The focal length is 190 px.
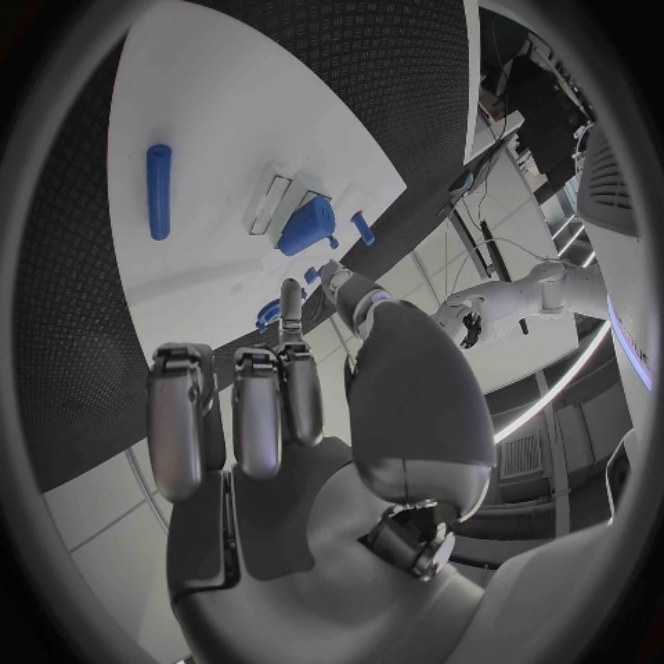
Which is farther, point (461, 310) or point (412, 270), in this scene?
point (412, 270)

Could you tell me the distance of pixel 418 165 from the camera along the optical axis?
0.252 m

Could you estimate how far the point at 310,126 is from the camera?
11.2cm

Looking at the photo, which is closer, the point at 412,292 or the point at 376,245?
the point at 376,245

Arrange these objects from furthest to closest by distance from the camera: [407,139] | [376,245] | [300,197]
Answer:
[376,245] → [407,139] → [300,197]

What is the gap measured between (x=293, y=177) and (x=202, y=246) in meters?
0.098

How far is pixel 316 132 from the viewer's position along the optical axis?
0.390ft

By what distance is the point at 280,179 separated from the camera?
12.5 cm

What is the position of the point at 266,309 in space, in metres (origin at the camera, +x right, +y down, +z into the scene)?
(-0.120, -0.035, 0.354)

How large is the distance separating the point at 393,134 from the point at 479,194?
3.882 ft

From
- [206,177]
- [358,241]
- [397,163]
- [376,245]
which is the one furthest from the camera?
[376,245]

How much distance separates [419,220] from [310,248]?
21.58 inches

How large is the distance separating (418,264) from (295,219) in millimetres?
1365

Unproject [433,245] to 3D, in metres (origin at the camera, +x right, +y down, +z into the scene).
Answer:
(0.778, -0.505, 1.177)

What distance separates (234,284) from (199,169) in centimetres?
14.1

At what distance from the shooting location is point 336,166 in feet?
0.545

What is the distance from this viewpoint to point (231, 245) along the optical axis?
0.549 feet

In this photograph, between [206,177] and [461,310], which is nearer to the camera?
[206,177]

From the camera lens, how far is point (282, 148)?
0.117 metres

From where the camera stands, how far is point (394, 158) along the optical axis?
20.7cm

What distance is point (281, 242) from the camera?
0.185 meters

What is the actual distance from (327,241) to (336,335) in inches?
54.74

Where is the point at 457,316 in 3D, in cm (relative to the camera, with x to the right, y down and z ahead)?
(26.6, -2.6, 32.7)
